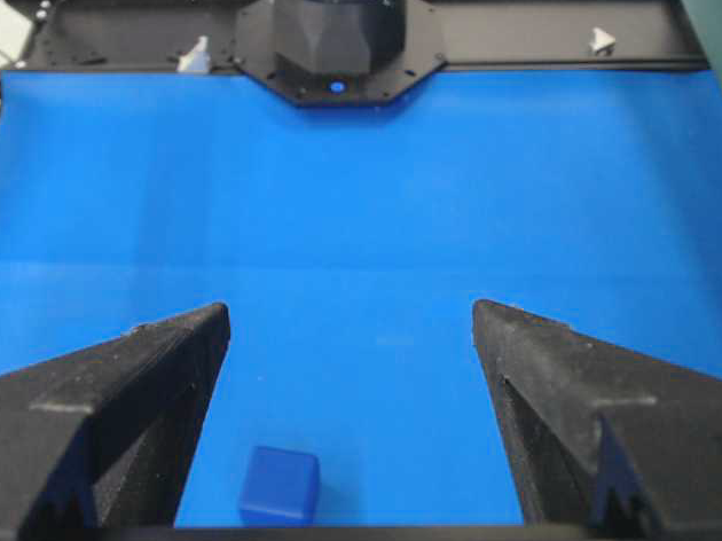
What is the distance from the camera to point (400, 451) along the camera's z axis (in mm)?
470

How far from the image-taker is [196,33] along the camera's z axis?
2.449ft

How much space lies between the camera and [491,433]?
1.571 feet

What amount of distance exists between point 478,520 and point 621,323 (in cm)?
18.4

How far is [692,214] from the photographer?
603 mm

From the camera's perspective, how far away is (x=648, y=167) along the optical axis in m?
0.634

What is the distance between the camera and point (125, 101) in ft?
2.189

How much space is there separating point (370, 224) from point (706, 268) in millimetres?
258

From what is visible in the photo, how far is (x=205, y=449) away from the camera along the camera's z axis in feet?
1.532

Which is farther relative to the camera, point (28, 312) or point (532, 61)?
point (532, 61)

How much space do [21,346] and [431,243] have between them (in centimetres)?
30.4

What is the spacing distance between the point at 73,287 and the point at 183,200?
0.111 m

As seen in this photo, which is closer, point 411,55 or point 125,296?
point 125,296

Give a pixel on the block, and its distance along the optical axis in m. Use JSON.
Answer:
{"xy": [280, 486], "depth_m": 0.416}

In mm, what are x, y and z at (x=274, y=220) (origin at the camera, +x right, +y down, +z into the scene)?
(-68, -39, 587)

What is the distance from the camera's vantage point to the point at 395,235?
22.87 inches

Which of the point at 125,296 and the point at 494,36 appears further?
the point at 494,36

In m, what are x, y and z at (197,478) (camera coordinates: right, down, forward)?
(-0.100, 0.128, 0.456)
